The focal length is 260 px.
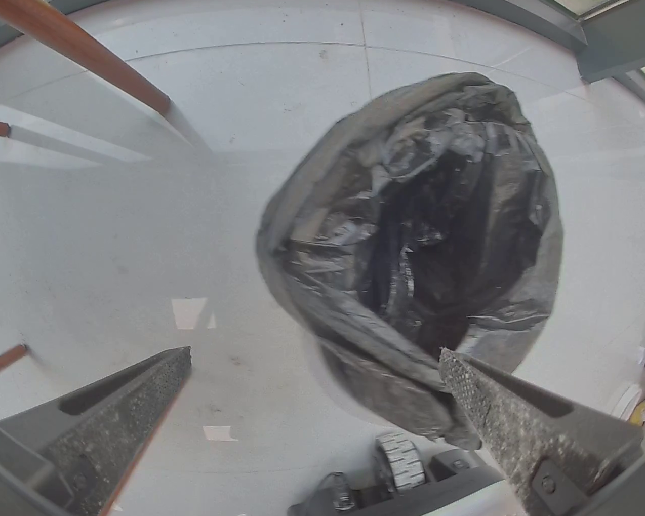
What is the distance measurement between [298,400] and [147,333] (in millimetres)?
279

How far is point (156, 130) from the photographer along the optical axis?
12.02 inches

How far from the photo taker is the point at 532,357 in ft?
1.812

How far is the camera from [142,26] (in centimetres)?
25.7

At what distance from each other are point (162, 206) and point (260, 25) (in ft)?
1.025

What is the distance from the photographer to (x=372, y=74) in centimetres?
34.5

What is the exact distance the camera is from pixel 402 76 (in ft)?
1.165

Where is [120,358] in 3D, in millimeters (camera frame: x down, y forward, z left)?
(181, 364, 339)

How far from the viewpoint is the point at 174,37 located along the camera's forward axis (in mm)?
275

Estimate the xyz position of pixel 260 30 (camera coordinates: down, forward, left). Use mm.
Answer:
(-337, 299, 89)

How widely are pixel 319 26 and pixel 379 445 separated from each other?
74.0cm

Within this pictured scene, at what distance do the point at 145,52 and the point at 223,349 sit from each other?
48.2 cm

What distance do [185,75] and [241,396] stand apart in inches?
20.55

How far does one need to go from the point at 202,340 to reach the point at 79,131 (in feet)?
1.265

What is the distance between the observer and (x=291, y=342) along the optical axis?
41.1cm

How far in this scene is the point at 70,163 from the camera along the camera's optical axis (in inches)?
11.20

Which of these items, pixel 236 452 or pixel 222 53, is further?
pixel 236 452

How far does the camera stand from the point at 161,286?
0.355 meters

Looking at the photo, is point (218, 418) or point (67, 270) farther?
point (218, 418)

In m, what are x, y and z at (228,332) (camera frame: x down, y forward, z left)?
(0.118, 0.389, 0.145)

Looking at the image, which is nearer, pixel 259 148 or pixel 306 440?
pixel 259 148
